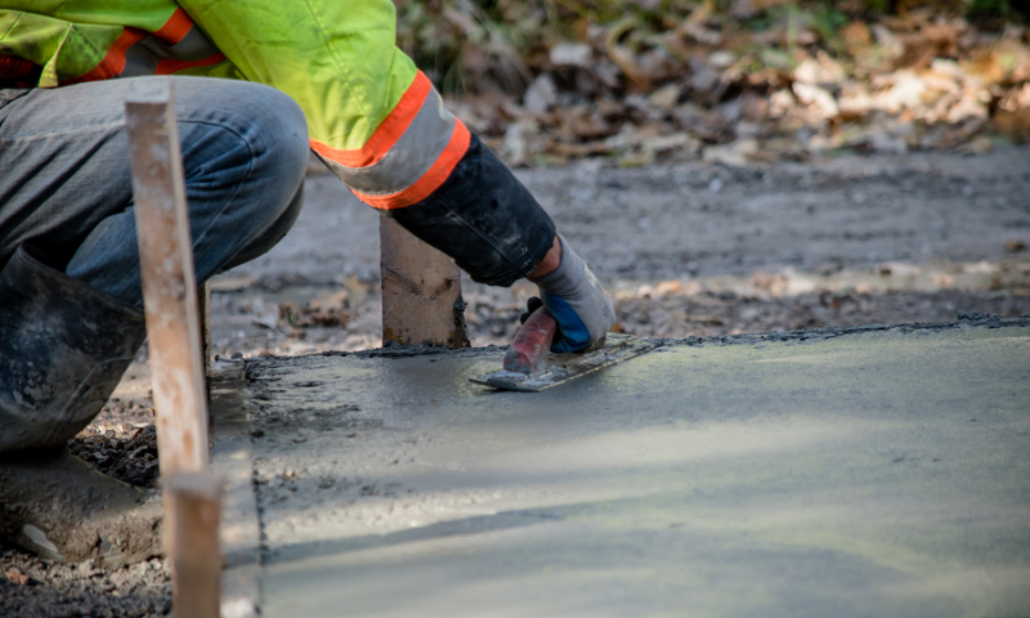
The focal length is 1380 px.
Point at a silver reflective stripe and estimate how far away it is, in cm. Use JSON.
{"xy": [404, 153], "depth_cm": 162.2}
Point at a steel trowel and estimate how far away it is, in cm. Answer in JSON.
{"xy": [551, 366], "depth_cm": 190.5}
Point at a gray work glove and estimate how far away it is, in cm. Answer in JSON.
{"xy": [576, 303], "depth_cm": 188.9}
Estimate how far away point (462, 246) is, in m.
1.724
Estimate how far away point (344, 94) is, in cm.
157.5
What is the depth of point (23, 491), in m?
1.601
